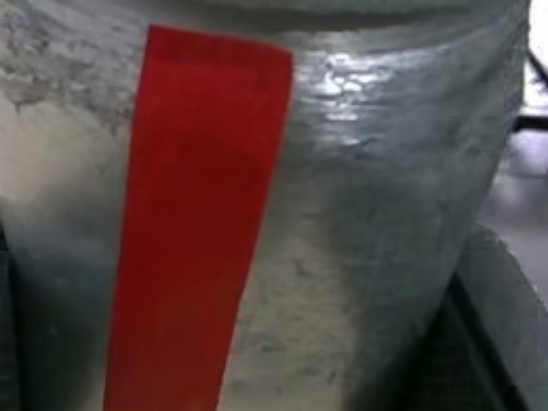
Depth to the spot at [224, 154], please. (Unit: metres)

0.057 metres

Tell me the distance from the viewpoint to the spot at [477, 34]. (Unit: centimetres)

6.0 centimetres

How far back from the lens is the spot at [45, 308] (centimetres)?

6.8 centimetres

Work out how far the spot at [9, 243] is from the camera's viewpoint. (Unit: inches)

2.8 inches

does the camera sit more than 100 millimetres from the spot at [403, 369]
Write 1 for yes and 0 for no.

0

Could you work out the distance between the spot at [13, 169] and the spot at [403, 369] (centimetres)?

3.9 centimetres

